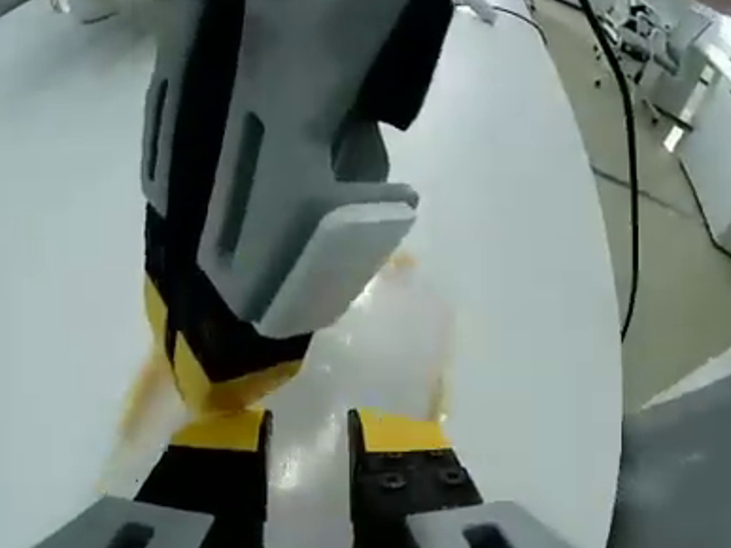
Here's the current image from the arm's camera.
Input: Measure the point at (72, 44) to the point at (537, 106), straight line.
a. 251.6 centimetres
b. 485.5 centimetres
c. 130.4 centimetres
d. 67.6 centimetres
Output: d
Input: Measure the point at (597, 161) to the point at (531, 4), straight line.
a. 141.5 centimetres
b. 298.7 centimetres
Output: b
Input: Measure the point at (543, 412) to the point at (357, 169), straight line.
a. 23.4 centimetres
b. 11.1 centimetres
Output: a
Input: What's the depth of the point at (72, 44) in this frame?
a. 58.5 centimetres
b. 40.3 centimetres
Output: b
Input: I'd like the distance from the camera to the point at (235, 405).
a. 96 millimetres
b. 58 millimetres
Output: a
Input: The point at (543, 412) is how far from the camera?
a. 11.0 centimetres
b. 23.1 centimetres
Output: b
